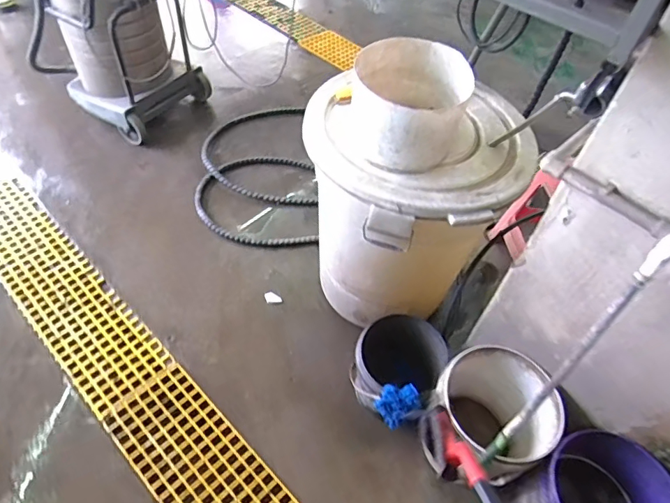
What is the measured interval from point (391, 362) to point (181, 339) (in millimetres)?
710

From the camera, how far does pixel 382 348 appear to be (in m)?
1.257

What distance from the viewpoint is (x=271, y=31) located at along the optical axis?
8.855 ft

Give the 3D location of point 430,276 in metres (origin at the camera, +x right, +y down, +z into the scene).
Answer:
(0.283, 0.075, 1.416)

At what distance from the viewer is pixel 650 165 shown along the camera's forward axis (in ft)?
2.593

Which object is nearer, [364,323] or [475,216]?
[475,216]

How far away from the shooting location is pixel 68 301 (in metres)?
1.600

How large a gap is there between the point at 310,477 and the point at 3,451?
83.0 centimetres

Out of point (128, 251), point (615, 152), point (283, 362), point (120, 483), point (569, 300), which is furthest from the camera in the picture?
point (128, 251)

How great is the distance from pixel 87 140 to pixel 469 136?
1810 mm

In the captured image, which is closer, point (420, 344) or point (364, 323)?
point (420, 344)

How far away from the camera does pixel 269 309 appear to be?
5.386ft

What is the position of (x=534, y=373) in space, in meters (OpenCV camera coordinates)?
(0.515, 0.315, 1.242)

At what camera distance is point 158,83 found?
204.3 cm

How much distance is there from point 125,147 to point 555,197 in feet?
6.052

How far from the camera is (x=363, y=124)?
1.098 metres

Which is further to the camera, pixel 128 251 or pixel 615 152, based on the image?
pixel 128 251

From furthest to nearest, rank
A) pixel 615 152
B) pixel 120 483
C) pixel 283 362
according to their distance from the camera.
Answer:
pixel 283 362 → pixel 120 483 → pixel 615 152

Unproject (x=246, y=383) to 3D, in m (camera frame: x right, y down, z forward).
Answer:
(-0.275, 0.409, 1.486)

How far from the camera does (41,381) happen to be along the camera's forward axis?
1420 mm

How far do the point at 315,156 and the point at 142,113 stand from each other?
3.736ft

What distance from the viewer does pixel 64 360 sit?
4.836 feet

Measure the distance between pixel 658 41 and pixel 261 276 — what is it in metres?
1.305
